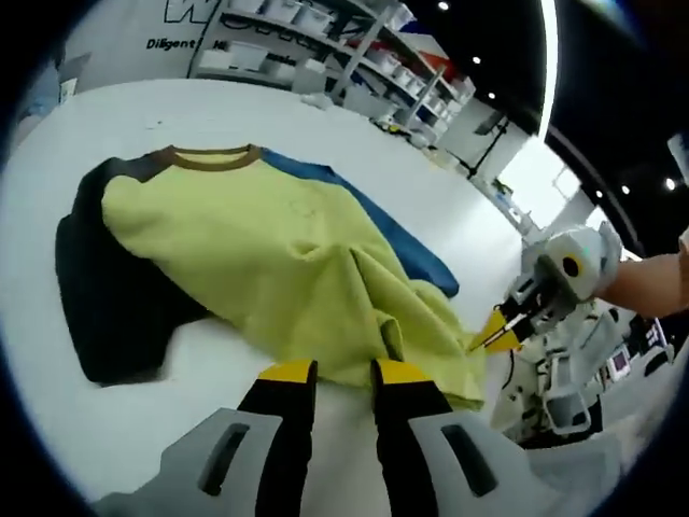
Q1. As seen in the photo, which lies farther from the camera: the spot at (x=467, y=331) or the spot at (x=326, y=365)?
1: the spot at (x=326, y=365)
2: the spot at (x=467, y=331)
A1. 2

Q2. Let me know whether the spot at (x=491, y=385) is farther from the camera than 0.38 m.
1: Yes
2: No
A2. 2

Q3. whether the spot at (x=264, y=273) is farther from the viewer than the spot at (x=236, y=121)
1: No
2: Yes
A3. 1

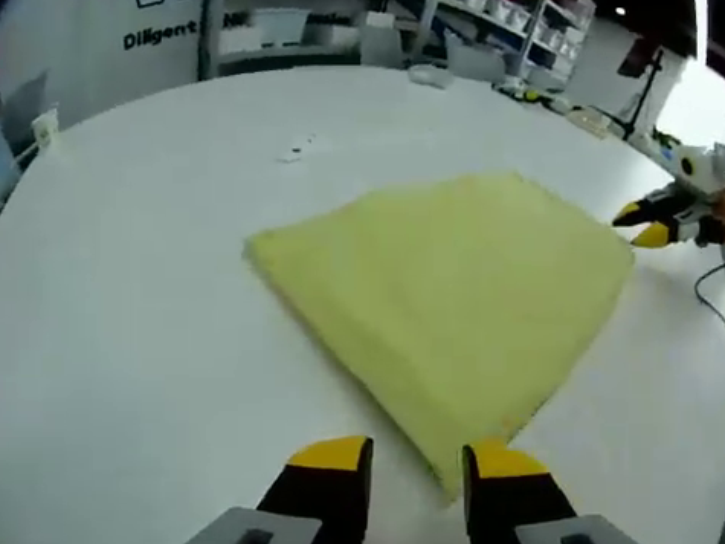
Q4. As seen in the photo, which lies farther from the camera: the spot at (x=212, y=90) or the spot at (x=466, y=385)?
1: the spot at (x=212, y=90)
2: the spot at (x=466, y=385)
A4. 1

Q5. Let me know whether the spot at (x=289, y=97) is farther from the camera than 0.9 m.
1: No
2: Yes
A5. 1

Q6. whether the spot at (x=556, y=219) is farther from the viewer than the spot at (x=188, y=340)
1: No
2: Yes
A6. 2

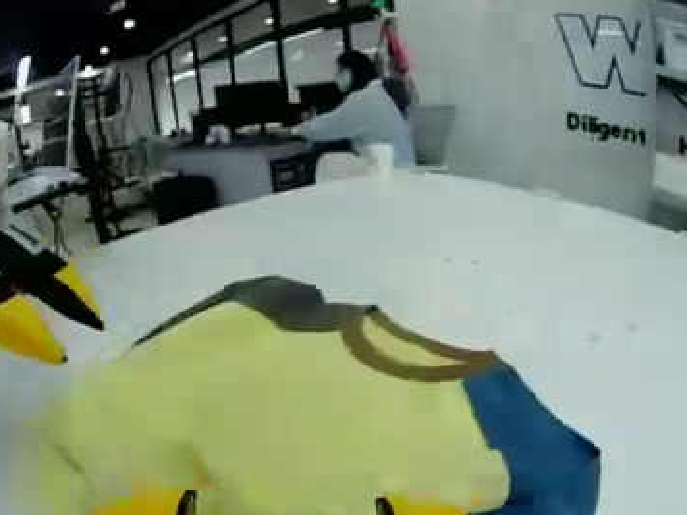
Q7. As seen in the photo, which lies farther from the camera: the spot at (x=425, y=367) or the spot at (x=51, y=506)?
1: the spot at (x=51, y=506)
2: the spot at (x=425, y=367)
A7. 2

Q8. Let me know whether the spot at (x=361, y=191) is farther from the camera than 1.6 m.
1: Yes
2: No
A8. 2

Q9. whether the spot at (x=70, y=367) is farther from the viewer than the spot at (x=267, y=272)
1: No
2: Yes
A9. 1

